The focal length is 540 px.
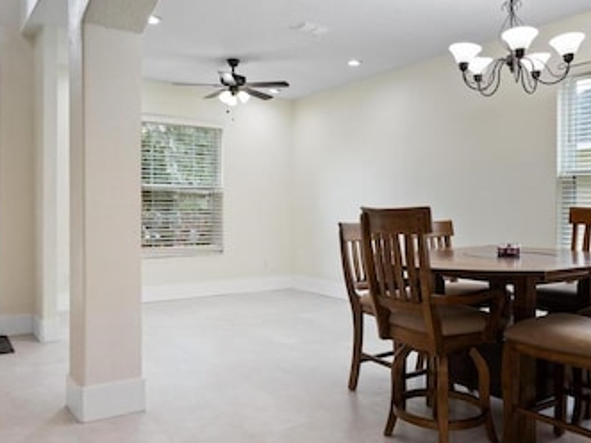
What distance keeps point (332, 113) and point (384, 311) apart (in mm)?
4634

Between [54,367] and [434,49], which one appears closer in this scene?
[54,367]

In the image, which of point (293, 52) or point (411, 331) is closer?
point (411, 331)

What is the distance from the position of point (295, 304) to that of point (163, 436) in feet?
12.2

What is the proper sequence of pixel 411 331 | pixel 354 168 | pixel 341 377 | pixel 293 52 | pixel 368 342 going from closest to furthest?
pixel 411 331 → pixel 341 377 → pixel 368 342 → pixel 293 52 → pixel 354 168

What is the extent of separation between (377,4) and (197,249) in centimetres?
407

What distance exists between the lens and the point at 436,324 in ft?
7.89

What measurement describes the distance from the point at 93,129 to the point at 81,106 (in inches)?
5.7

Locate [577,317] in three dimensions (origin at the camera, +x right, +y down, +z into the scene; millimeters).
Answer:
(1390, 468, 2584)

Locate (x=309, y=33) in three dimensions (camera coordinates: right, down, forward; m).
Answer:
(0.14, -1.69, 4.75)

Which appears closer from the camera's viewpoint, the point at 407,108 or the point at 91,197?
the point at 91,197

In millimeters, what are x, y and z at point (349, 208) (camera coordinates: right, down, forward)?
(692, -174, 6766)

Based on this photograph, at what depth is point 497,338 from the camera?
2708mm

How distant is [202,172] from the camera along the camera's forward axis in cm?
709

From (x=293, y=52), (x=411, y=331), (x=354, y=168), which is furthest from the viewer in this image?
(x=354, y=168)

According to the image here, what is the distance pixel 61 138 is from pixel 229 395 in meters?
3.70

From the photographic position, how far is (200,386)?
3438 millimetres

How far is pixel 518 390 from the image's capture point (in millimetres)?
2438

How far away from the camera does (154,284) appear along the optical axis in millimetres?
6643

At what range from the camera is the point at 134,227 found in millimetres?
3073

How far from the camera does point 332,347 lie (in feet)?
14.4

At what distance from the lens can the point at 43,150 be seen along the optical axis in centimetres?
466

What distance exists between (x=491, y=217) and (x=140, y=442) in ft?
11.9
